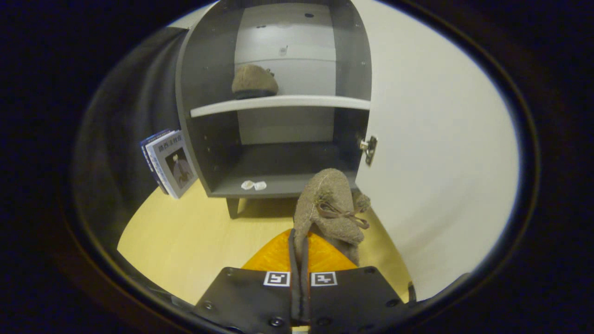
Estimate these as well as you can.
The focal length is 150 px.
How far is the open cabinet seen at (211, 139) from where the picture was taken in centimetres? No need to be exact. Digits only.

30

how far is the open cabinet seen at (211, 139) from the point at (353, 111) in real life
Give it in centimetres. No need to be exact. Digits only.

34

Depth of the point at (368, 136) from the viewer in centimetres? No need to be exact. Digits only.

25

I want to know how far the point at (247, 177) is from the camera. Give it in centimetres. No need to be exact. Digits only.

34

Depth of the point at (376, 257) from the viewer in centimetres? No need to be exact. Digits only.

27

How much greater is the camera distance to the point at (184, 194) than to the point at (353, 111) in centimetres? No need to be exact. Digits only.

12

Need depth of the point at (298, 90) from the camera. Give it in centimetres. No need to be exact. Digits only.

43

